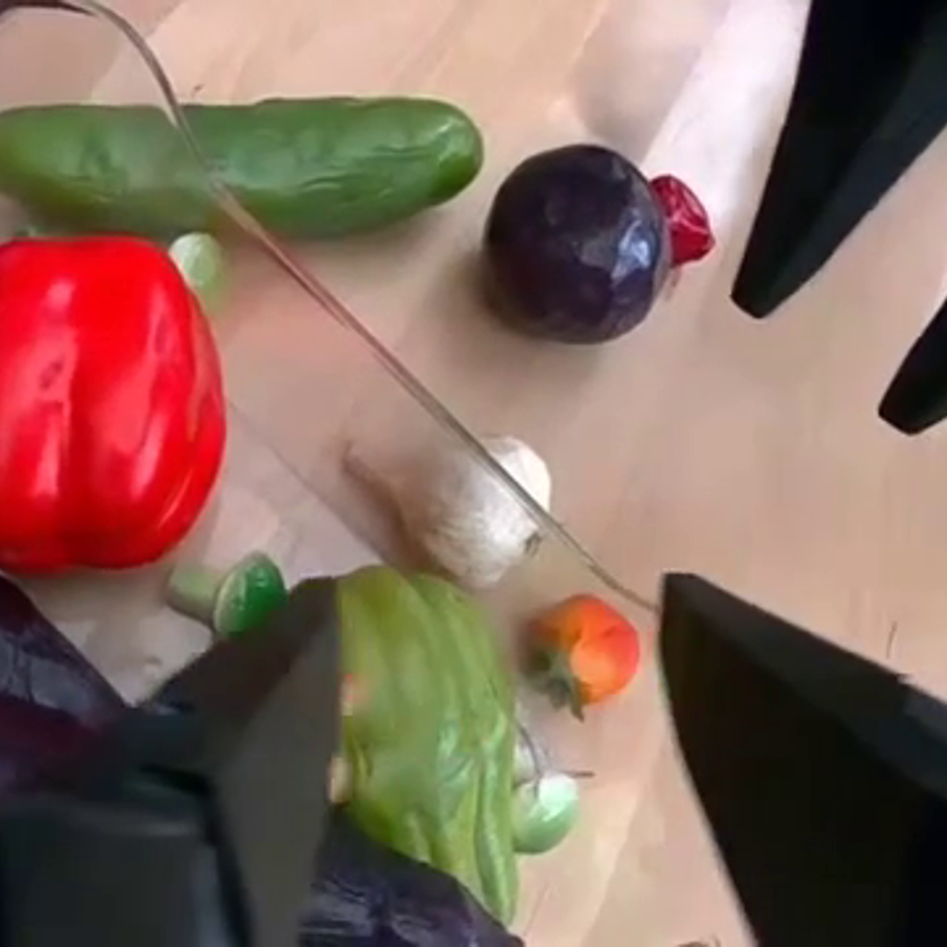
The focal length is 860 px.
Do you know how wide the small red fruit seen at [582, 632] is? Give it in mm. Number only.
32
Does the green squash seen at [430, 724] or the small red fruit seen at [582, 632] sit farther from the camera?
small red fruit
Estimate depth: the red pepper seen at [67, 424]. Give it in mm. Number only.
198
